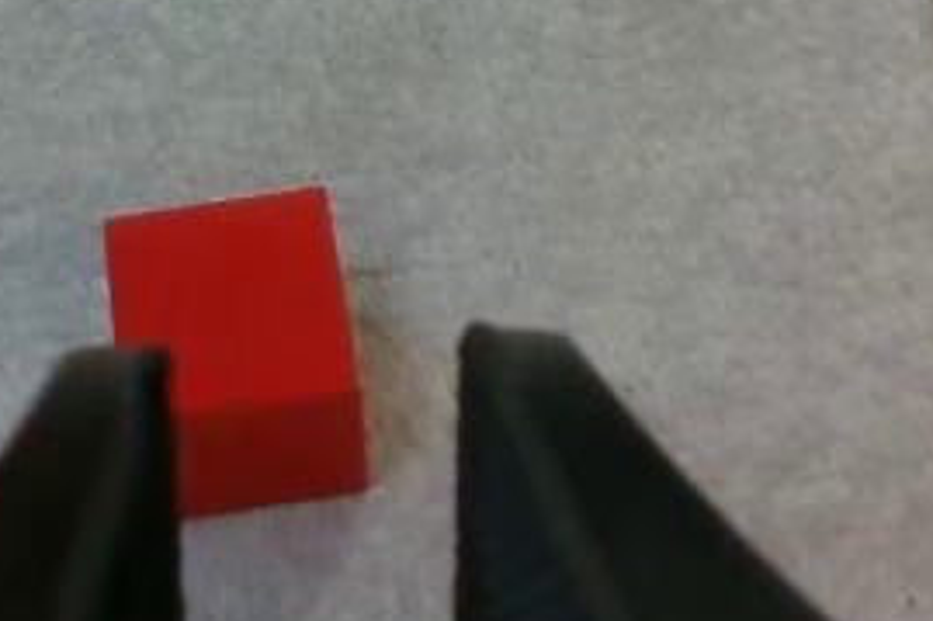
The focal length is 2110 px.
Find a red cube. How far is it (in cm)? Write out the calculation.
Pixel: (241, 345)
Opposite edges: (217, 203), (262, 509)
Apparent size = sqrt((262 - 217)^2 + (509 - 203)^2) = 309 px
Real size: about 5.4 cm
Distance = focal length * real size / apparent size = 2110 * 5.4 / 309 = 36.9 cm
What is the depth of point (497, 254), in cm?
39.6
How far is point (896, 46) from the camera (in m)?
0.415
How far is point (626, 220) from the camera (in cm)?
39.8
